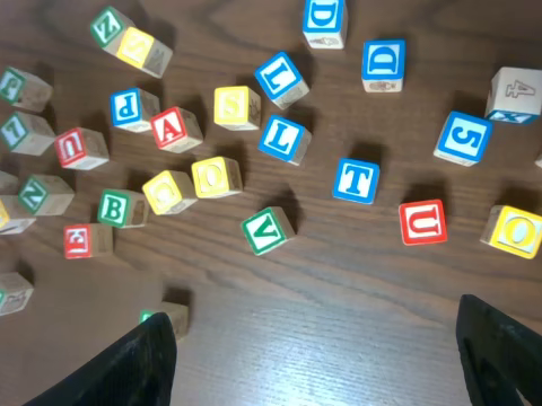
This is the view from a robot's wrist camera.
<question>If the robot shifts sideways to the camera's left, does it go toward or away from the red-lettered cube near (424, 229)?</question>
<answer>away from</answer>
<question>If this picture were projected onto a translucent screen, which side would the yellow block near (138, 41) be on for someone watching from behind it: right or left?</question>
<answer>right</answer>
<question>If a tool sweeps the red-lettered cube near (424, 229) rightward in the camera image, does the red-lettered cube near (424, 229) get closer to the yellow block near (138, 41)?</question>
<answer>no</answer>
